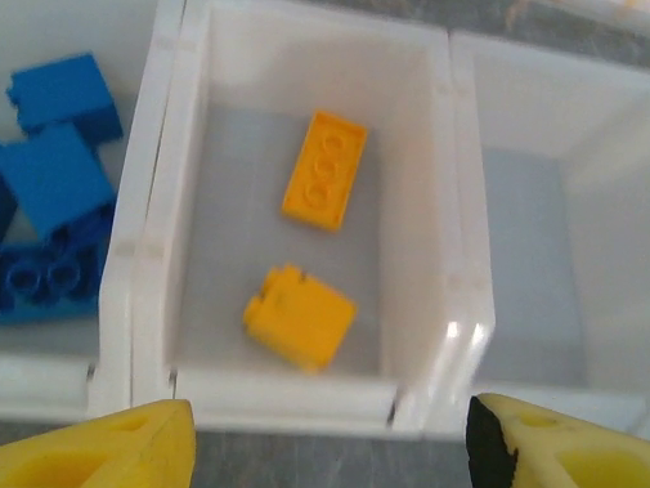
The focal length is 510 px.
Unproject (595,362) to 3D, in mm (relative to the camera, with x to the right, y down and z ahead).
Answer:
(147, 64, 276)

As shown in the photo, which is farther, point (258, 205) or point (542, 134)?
point (542, 134)

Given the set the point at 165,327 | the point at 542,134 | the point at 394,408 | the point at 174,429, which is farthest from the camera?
the point at 542,134

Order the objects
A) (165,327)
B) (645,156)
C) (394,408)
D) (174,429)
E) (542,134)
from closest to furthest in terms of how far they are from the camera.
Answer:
(174,429) < (165,327) < (394,408) < (645,156) < (542,134)

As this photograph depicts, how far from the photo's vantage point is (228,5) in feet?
0.707

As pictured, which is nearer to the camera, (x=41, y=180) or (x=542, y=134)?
(x=41, y=180)

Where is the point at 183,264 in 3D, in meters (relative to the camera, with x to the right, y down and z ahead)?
(-0.064, 0.009, 0.228)

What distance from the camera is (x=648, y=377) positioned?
24.0 centimetres

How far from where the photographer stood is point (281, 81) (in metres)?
0.260

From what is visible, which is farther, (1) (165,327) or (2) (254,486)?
(2) (254,486)

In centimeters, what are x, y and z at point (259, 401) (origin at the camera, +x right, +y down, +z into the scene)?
(-2.6, 6.3, 20.2)

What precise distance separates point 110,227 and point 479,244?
0.156m

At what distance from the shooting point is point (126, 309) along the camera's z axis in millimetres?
169

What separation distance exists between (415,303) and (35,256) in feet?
0.542

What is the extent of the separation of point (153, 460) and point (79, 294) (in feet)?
0.531

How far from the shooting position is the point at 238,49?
9.40 inches

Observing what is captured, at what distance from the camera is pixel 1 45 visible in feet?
0.787

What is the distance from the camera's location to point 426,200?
21.7 centimetres

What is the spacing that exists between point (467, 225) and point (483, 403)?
0.127 metres

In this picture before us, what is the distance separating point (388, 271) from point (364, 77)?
0.098 metres

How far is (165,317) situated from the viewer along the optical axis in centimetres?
17.8

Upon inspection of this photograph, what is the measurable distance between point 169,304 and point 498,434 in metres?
0.140

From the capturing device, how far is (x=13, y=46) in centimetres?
24.1
